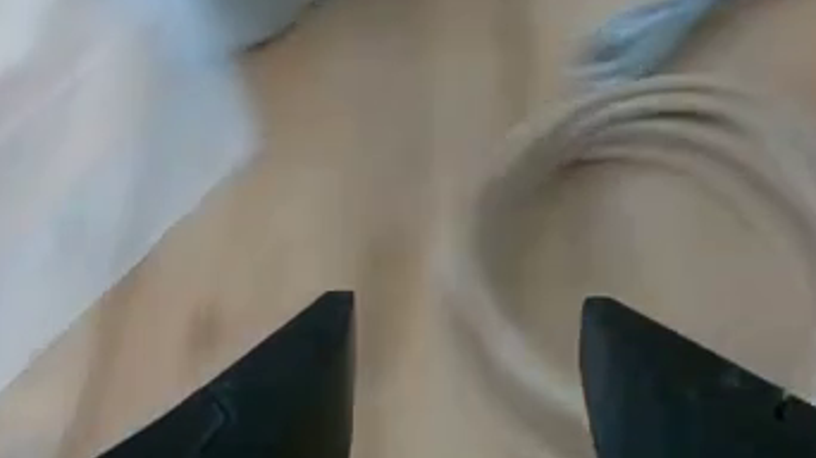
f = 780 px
How far is the cream coil @ (678, 232) from the end effector fingertips?

0.181 meters

